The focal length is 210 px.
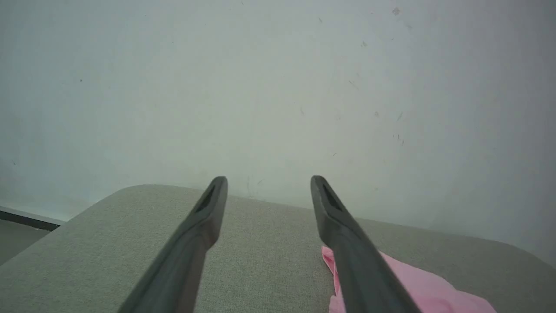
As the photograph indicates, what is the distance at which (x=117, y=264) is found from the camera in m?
0.288

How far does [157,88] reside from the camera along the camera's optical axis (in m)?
0.596

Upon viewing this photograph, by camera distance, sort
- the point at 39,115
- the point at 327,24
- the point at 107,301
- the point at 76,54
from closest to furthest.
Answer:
the point at 107,301 → the point at 327,24 → the point at 76,54 → the point at 39,115

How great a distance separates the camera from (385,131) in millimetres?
588

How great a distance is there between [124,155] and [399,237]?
79.0cm

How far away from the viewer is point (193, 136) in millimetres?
630

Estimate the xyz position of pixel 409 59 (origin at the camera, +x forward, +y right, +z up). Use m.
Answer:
(0.532, 0.342, 0.235)

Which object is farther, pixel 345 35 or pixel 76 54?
pixel 76 54

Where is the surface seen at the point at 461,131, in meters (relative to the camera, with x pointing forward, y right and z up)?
(0.573, 0.514, 0.058)

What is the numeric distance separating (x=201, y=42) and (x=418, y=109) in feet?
1.979

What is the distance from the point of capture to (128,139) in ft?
2.120

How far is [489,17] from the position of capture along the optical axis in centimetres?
48.6

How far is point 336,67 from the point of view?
0.549 metres

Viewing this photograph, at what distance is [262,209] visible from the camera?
19.20 inches

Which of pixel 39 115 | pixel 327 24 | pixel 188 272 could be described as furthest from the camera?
pixel 39 115

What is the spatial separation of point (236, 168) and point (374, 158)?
40.7 cm

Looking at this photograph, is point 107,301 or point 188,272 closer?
point 188,272

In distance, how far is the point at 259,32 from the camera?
0.538 meters

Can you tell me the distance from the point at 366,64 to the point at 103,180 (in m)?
0.875

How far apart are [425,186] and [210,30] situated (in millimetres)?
745

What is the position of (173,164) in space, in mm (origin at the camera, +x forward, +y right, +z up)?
(661, -312, -39)

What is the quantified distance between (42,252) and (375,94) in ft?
2.389

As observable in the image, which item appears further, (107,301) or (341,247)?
(107,301)
